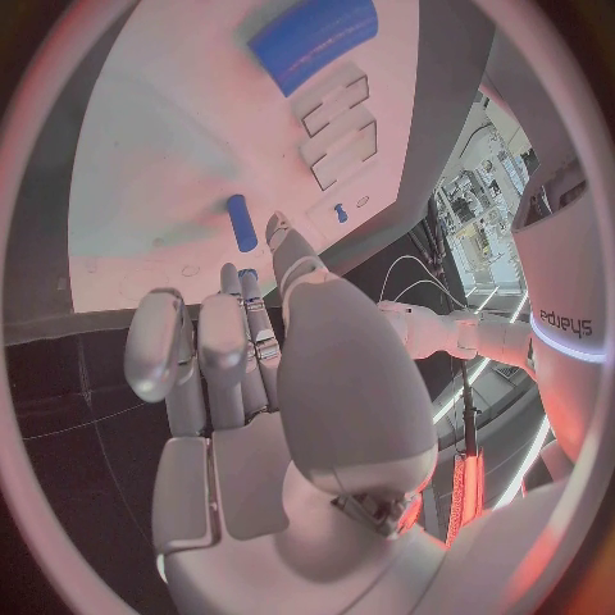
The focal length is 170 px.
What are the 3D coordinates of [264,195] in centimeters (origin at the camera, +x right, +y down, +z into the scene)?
(-3.7, -8.9, 15.8)

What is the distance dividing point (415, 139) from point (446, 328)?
1.294ft

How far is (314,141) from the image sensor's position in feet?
0.37

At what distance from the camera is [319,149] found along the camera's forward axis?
12.0 centimetres

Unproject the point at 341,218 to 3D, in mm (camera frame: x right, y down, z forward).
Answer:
(55, -97, 222)

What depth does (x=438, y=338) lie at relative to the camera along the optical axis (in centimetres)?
36.4

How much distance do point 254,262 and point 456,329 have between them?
0.54m

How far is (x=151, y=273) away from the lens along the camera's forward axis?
0.15 metres

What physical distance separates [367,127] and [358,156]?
0.03 metres

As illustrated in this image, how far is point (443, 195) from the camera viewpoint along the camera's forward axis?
2.00m

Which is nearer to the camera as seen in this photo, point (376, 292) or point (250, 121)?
point (250, 121)

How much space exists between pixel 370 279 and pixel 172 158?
72.4 cm

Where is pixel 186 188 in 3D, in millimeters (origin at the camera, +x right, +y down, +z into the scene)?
(-89, -73, 105)

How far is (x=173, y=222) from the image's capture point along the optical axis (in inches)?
4.73

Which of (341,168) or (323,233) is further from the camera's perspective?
(323,233)

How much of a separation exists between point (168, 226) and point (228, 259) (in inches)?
4.00

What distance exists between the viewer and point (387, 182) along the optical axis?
232 millimetres

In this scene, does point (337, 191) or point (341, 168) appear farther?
point (337, 191)

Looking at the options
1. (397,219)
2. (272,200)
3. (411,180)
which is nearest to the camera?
(272,200)

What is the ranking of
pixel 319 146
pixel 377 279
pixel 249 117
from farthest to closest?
pixel 377 279
pixel 319 146
pixel 249 117

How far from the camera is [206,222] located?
145 mm

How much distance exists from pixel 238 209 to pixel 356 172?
0.476ft

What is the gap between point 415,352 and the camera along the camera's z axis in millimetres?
344
